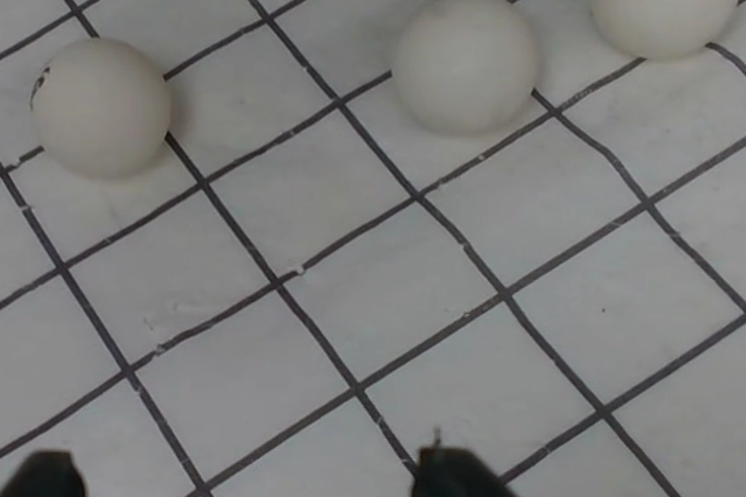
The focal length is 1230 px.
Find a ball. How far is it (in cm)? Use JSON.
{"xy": [99, 97], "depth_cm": 33.8}
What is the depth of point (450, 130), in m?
0.350
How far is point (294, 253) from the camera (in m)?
0.345
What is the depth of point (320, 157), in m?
0.359
